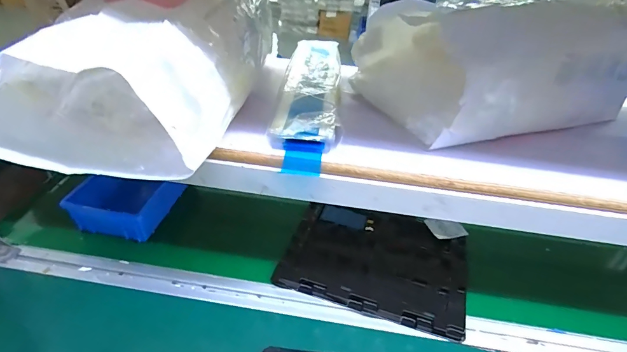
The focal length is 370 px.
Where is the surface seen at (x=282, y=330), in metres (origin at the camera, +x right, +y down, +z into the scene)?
(-0.043, 0.210, 0.502)

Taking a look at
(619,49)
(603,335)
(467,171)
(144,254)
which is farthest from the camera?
(144,254)

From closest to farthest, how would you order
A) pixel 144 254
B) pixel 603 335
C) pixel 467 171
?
pixel 467 171 → pixel 603 335 → pixel 144 254

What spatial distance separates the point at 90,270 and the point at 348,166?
42.1 cm

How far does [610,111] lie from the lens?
51.1cm

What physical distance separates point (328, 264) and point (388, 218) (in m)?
0.153

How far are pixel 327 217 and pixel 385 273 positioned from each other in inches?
5.64

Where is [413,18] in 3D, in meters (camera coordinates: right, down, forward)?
(0.137, -0.215, 0.505)

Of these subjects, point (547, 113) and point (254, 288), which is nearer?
point (547, 113)

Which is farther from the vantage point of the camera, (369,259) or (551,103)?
(369,259)

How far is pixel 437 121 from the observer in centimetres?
41.4

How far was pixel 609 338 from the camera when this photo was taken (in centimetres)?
50.1

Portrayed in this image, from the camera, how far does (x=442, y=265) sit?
1.910ft

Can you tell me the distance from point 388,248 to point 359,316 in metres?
0.135

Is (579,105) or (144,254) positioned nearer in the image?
(579,105)

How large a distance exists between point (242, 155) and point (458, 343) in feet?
1.222

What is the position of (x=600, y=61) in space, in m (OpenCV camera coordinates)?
(0.331, -0.132, 0.426)

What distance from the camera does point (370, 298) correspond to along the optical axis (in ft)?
1.727

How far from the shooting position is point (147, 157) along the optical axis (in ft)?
1.250

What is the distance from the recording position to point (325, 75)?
0.543 m

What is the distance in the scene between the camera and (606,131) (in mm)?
493

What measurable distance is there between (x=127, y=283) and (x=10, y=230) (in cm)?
32.5

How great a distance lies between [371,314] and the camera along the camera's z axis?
51.0 centimetres
